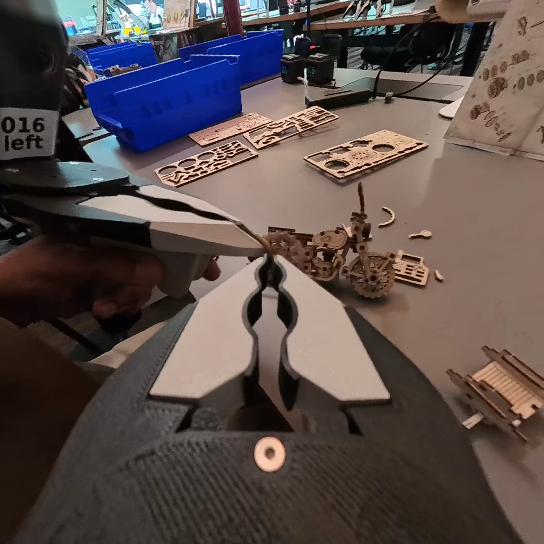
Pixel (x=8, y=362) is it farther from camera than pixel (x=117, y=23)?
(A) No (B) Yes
A
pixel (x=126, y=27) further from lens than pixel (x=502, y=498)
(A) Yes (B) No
A
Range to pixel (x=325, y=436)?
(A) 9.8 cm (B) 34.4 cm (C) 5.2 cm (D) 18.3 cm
C
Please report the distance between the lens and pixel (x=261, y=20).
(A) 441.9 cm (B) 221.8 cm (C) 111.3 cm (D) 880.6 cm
B
